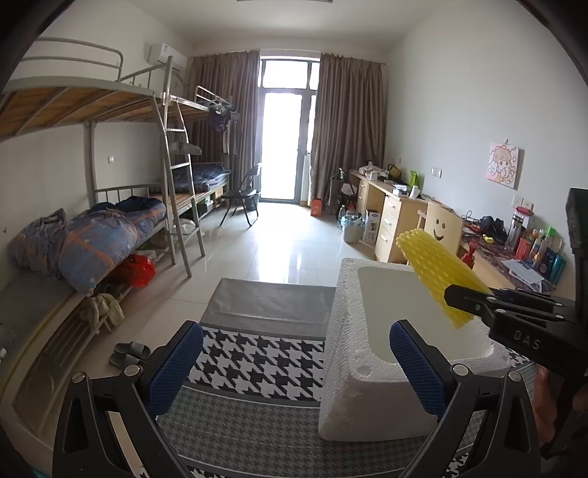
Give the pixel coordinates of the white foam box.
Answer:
[342, 331]

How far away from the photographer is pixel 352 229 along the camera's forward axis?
2583 mm

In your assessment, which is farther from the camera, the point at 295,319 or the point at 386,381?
the point at 295,319

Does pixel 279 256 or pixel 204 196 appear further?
pixel 204 196

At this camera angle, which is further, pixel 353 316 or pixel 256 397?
pixel 256 397

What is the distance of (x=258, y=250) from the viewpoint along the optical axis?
2300 mm

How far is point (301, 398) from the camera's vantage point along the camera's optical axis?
10.43 inches

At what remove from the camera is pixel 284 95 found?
3048 millimetres

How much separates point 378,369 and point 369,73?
4168 mm

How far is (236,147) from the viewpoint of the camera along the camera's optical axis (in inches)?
125.80

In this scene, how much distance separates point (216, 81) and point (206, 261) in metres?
3.051

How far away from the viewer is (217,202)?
3156 mm

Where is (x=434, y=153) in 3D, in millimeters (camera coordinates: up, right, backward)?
(1085, 1466, -1881)

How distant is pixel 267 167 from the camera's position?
3.608 meters

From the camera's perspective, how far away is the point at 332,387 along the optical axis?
194 mm

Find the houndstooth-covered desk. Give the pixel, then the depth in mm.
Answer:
[257,360], 316 mm

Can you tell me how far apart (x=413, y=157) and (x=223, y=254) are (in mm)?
2492

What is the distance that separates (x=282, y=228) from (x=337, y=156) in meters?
1.588

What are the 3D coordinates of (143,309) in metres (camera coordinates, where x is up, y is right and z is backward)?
(-0.376, -1.078, -1.312)
